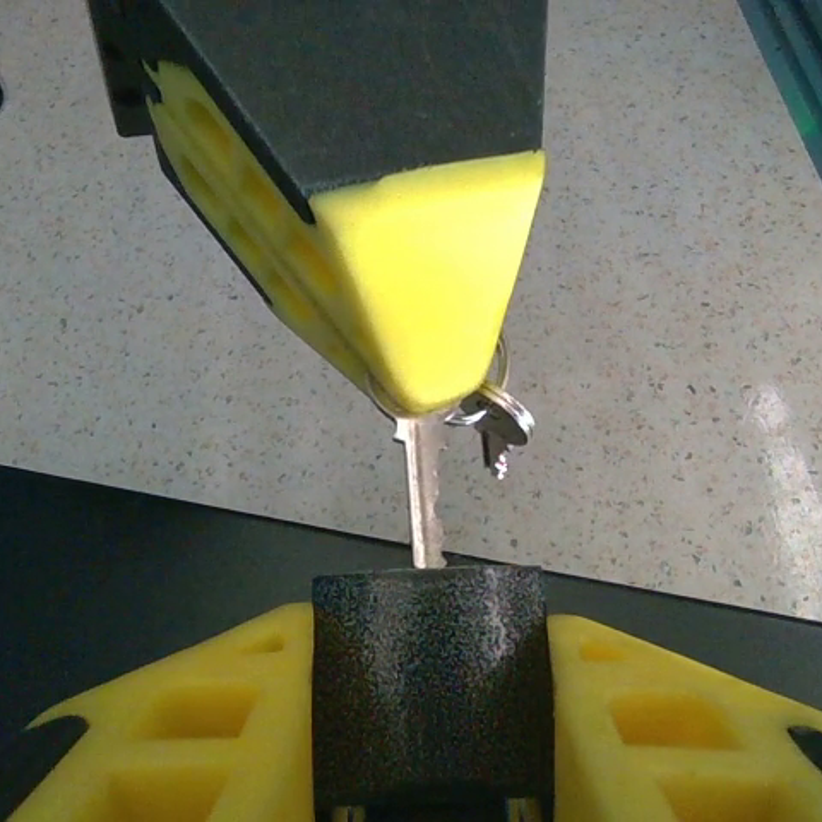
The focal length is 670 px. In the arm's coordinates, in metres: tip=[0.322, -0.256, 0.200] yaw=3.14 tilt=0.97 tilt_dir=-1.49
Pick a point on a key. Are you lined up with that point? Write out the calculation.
Key: pixel (422, 488)
Going straight down, the gripper lands at: (433, 655)
Error right in the picture ≈ -0.001 m
Error up in the picture ≈ 0.023 m
Picture right, in the arm's axes = (cos(yaw), sin(yaw)) = (cos(3.14), sin(3.14)) = (-1.000, 0.002)
Picture up, in the arm's axes = (-sin(yaw), cos(yaw)) = (-0.002, -1.000)
Move = error right × picture right + error up × picture up = -0.001 × (-1.000, 0.002) + 0.023 × (-0.002, -1.000) = (0.001, -0.023) m
New position = tip + move = (0.322, -0.256) + (0.001, -0.023) = (0.323, -0.279) m
Length of the move = √(0.001² + (-0.023)²) = 0.023 m
Lined up (within 0.02 m)? 0.023 ≥ 0.02, so no
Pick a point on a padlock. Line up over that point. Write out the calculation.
Padlock: pixel (425, 677)
Going straight down, the gripper lands at: (433, 655)
Error right in the picture ≈ 0.001 m
Error up in the picture ≈ -0.004 m
Picture right, in the arm's axes = (cos(yaw), sin(yaw)) = (cos(3.14), sin(3.14)) = (-1.000, 0.002)
Picture up, in the arm's axes = (-sin(yaw), cos(yaw)) = (-0.002, -1.000)
Move = error right × picture right + error up × picture up = 0.001 × (-1.000, 0.002) + (-0.004) × (-0.002, -1.000) = (-0.001, 0.004) m
New position = tip + move = (0.322, -0.256) + (-0.001, 0.004) = (0.321, -0.252) m
Length of the move = √((-0.001)² + 0.004²) = 0.004 m
Lined up before the move (within 0.02 m)? 0.004 < 0.02, so yes
